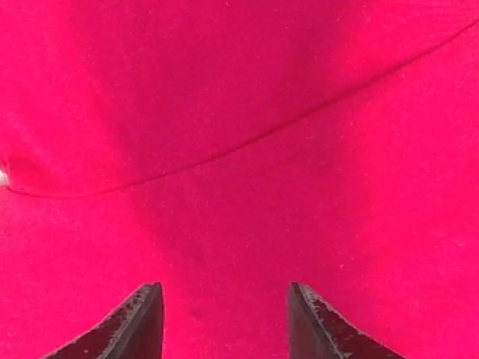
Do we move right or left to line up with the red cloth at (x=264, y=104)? right
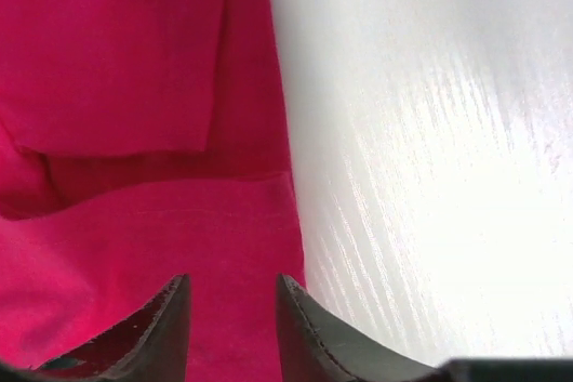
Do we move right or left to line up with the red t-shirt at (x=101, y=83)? left
